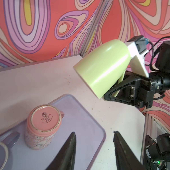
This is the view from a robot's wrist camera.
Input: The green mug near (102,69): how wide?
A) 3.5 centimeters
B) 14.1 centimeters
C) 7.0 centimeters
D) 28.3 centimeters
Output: C
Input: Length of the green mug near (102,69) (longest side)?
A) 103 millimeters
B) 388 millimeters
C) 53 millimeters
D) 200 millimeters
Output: A
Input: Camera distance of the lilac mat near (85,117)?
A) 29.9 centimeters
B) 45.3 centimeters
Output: B
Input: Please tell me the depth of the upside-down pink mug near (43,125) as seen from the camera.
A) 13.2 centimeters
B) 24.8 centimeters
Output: B
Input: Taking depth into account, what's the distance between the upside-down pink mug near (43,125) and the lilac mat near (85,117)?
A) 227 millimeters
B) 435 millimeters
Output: A
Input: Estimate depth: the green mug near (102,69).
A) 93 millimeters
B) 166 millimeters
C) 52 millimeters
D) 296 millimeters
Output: B
